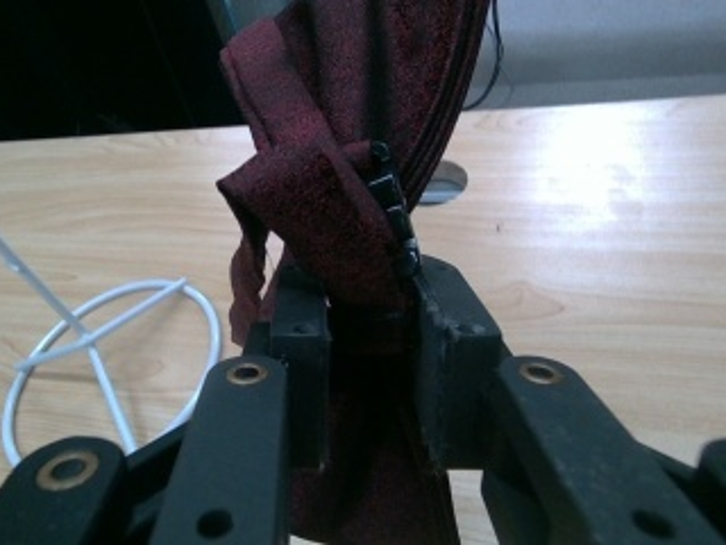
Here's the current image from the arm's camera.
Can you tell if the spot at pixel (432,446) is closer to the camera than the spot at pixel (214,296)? yes
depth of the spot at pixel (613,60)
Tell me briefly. 155.6 cm from the camera.
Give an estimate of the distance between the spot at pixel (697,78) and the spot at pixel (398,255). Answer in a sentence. It's about 170.3 cm.
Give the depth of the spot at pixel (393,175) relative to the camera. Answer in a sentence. I'd estimate 9.2 cm.
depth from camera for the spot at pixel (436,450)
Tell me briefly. Estimated at 7.8 cm.
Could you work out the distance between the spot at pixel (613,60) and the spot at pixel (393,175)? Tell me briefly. Around 176.4 cm.
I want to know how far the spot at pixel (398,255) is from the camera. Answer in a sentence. The spot at pixel (398,255) sits about 9.0 cm away.
